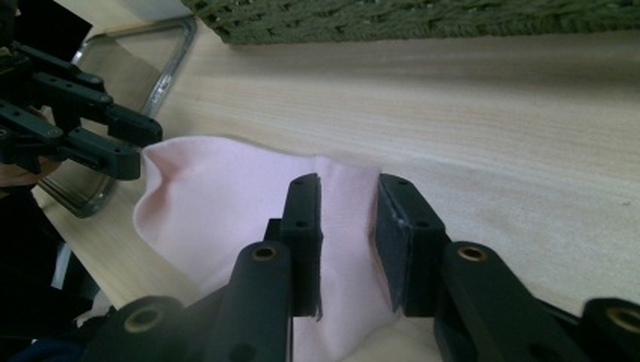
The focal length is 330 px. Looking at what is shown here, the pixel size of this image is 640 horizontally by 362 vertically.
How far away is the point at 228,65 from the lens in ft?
0.796

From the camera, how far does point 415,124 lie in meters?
0.141

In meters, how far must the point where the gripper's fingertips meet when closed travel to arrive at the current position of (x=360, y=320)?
0.045

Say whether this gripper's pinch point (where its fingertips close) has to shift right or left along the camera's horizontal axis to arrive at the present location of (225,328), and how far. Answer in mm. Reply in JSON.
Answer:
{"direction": "left", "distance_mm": 23}

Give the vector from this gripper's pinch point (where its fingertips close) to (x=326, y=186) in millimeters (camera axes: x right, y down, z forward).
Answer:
(-6, -6, 28)

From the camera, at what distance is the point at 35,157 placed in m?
0.188

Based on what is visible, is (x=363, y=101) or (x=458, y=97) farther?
(x=363, y=101)

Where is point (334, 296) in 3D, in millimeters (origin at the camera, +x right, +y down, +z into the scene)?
(6, 41, 116)

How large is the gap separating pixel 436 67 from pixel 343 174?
2.52 inches

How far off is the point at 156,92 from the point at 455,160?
0.863 feet

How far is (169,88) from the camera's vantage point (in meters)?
0.281

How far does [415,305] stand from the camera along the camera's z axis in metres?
0.074

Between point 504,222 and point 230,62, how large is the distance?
0.693ft

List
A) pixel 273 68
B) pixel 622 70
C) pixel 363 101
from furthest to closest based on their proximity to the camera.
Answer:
pixel 273 68 > pixel 363 101 > pixel 622 70

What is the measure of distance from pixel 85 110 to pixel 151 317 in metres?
0.228

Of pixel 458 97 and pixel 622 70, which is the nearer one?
pixel 622 70

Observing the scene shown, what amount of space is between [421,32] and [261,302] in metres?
0.143

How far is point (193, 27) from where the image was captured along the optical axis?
0.295 m

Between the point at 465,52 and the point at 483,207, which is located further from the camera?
the point at 465,52

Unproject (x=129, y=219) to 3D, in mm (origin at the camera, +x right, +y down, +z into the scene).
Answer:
(-138, 28, 236)

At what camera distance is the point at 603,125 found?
104mm

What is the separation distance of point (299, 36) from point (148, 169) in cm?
12.6

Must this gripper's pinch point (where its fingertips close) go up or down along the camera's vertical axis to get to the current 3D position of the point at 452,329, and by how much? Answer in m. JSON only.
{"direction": "down", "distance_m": 0.021}

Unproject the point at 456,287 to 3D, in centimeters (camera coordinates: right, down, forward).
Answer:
(2.5, 2.0, 6.0)

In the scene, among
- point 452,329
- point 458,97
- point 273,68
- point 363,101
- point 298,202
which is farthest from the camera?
point 273,68

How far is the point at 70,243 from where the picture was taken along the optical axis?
10.65 inches

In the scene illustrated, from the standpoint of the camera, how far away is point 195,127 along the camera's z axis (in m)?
0.235
